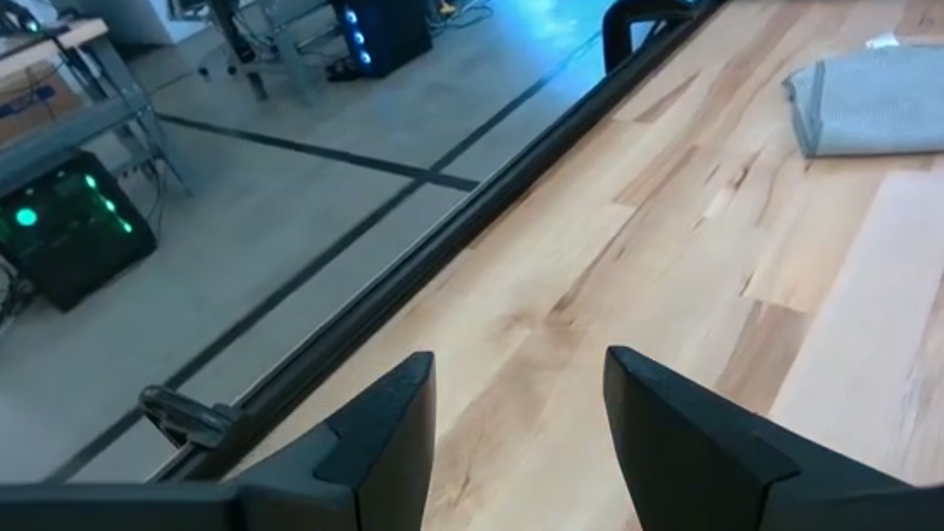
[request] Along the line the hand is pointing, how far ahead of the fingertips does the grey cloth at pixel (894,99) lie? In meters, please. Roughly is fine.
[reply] 0.32 meters
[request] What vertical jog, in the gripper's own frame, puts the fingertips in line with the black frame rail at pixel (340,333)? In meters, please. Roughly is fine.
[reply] Down: 0.10 meters
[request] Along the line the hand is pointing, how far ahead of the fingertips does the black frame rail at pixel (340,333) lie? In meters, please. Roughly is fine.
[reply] 0.23 meters
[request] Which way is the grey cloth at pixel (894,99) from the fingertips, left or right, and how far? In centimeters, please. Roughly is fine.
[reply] Right: 30 centimeters
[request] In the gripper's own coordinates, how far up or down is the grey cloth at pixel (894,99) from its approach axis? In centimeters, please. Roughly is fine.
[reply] Up: 4 centimeters
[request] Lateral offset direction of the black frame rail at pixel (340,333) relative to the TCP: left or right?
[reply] Left
